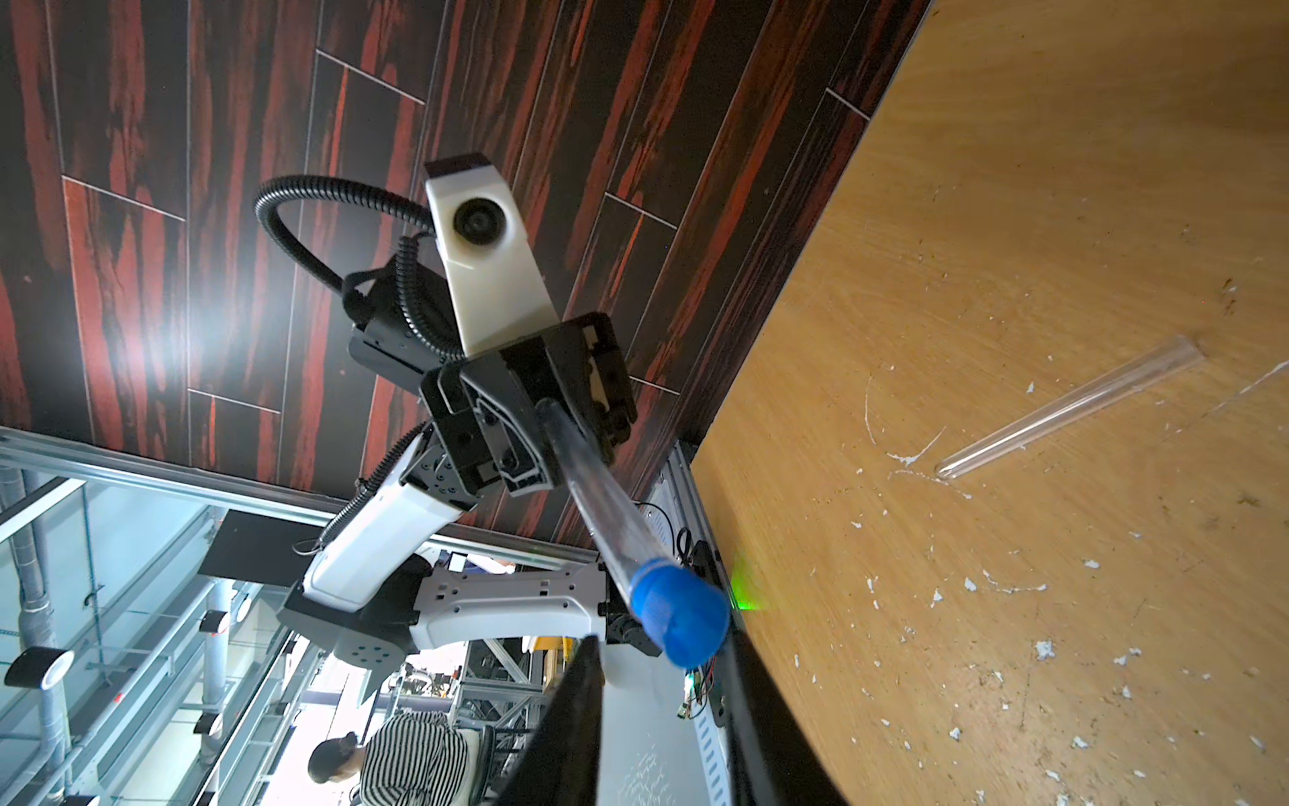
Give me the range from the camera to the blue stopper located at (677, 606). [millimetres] Around 95mm.
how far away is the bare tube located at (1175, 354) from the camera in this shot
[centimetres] 24.2cm or so.
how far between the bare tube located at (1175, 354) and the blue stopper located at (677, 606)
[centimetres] 31.9cm
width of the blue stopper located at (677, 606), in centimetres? roughly 1.6cm
